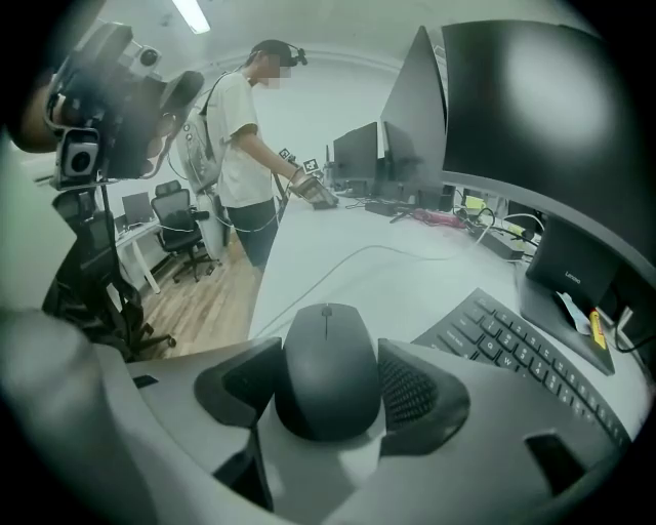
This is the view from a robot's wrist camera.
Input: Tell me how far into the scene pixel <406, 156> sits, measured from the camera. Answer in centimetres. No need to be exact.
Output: 41 centimetres
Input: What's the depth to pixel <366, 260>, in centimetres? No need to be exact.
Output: 24 centimetres
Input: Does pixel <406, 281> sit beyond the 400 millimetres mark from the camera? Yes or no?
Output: No
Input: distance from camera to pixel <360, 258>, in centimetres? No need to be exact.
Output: 25 centimetres
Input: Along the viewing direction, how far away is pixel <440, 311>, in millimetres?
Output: 140 millimetres
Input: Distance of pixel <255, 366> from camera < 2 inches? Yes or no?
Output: No
